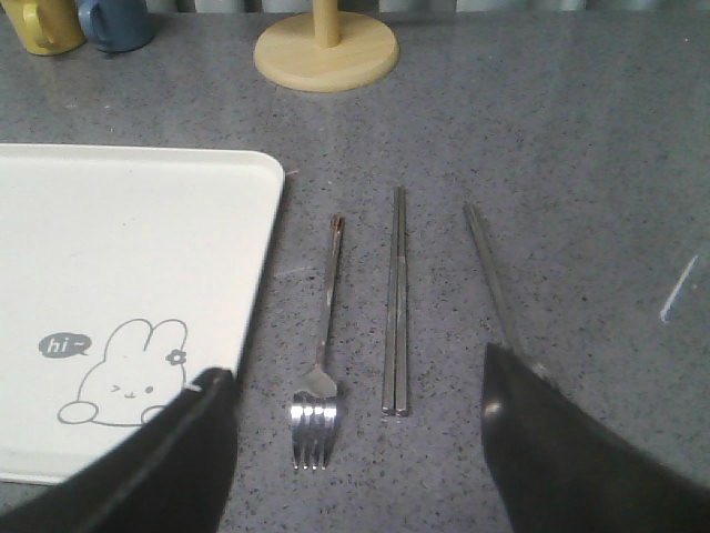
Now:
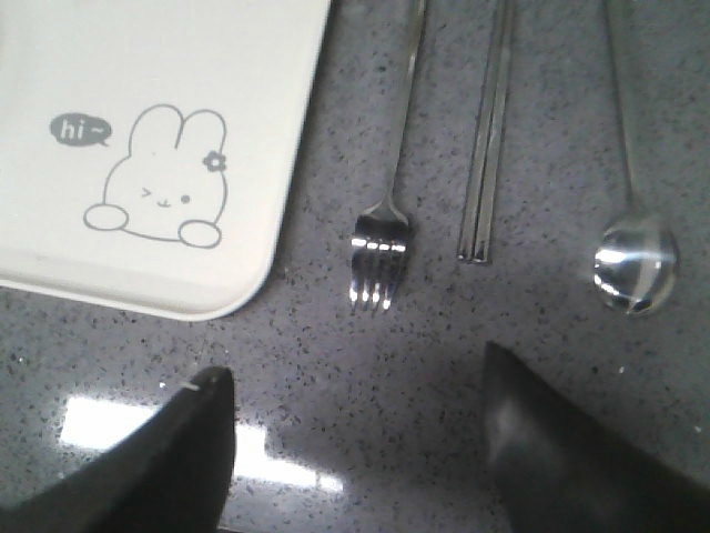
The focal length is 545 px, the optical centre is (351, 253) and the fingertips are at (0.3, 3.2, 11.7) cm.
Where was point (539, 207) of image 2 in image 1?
[444, 365]
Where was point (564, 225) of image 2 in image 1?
[466, 377]
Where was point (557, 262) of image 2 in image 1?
[465, 407]
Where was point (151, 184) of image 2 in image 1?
[120, 381]
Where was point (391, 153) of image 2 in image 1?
[321, 335]
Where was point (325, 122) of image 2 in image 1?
[268, 319]
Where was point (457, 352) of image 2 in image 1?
[392, 496]
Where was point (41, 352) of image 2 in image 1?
out of view
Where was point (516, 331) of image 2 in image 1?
[441, 470]
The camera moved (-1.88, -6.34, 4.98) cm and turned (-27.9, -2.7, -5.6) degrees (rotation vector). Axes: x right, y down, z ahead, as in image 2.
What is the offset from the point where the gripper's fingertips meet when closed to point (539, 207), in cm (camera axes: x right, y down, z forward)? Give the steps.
Same point in image 1: (444, 365)
Lens distortion: small
With the camera's turn undone = (444, 365) rotated by (27.9, 2.7, 5.6) degrees = (475, 104)
Shift in y = 104 - 207 = -103 px
Pixels from centre = 104 - 253 = -149 px
Depth = (focal length * move down - pixels from centre * move ahead) / shift = (545 * (-6.34) - (-149) * 4.98) / (-103) = (-3455.3 - (-742.02)) / (-103) = -2713.28 / (-103) = 26.3 cm
Right of the camera = (x - centre x) * depth / focal length = (539 - 351) * 26.3 / 545 = 9.1 cm
Down from the camera = (y - centre y) * depth / focal length = (207 - 253) * 26.3 / 545 = -2.2 cm
Offset = (right, down, depth) - fingertips = (9.1, -2.2, 26.3) - (0.3, 3.2, 11.7) = (8.8, -5.4, 14.6) cm
Is that point where the fingertips would close? no
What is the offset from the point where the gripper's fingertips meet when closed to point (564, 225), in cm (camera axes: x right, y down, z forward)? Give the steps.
Same point in image 1: (466, 377)
Lens distortion: small
With the camera's turn undone = (466, 377) rotated by (27.9, 2.7, 5.6) degrees = (495, 119)
Shift in y = 119 - 225 = -106 px
Pixels from centre = 119 - 253 = -134 px
Depth = (focal length * move down - pixels from centre * move ahead) / shift = (545 * (-6.34) - (-134) * 4.98) / (-106) = (-3455.3 - (-667.32)) / (-106) = -2787.98 / (-106) = 26.3 cm
Right of the camera = (x - centre x) * depth / focal length = (564 - 351) * 26.3 / 545 = 10.3 cm
Down from the camera = (y - centre y) * depth / focal length = (225 - 253) * 26.3 / 545 = -1.4 cm
Offset = (right, down, depth) - fingertips = (10.3, -1.4, 26.3) - (0.3, 3.2, 11.7) = (10.0, -4.6, 14.6) cm
Is that point where the fingertips would close? no
